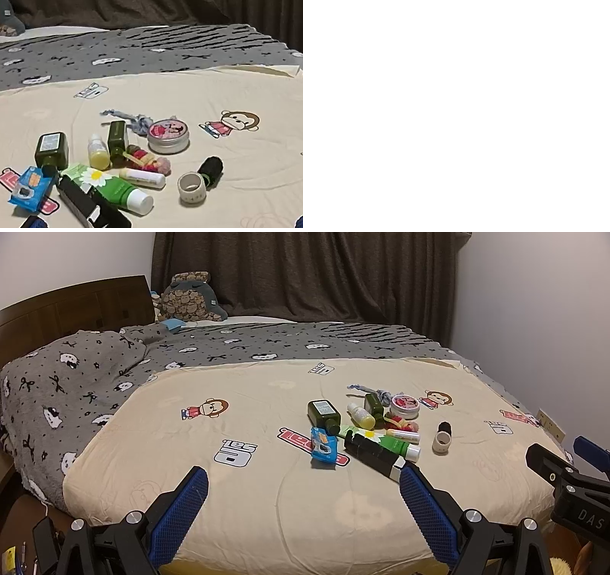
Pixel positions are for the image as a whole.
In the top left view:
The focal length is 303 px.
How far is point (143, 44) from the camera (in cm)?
113.6
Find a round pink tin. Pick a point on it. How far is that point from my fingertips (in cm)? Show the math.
Where the fingertips would meet: pixel (171, 218), depth ≈ 12.9 cm
Round pink tin: pixel (167, 135), depth ≈ 47.8 cm
Ahead = object depth − fingertip depth = 47.8 − 12.9 = 34.9 cm
Right of the fingertips ≈ -0.2 cm
Down from the fingertips ≈ -3.5 cm
Straight-line distance = √(ahead² + right² + down²) = √(34.9² + (-0.2)² + (-3.5)²) = 35.1 cm
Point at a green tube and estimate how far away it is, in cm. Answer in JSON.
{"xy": [116, 187], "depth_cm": 38.9}
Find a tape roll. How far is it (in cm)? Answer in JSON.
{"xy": [191, 188], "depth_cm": 37.9}
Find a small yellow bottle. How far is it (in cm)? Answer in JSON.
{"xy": [99, 151], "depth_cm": 43.9}
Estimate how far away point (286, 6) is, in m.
1.686
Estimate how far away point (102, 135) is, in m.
0.533
